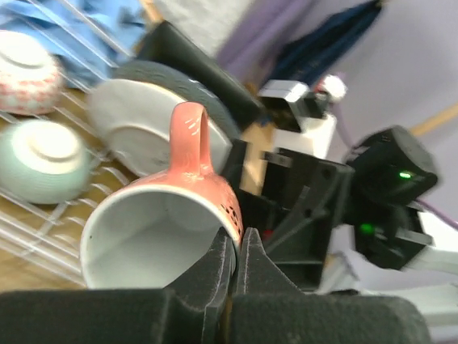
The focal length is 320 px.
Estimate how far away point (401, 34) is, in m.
0.659
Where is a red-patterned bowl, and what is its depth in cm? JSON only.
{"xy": [28, 80], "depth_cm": 38.8}
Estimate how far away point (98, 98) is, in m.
0.376
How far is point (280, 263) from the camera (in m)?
0.229
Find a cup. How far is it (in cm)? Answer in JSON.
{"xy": [153, 227], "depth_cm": 16.9}
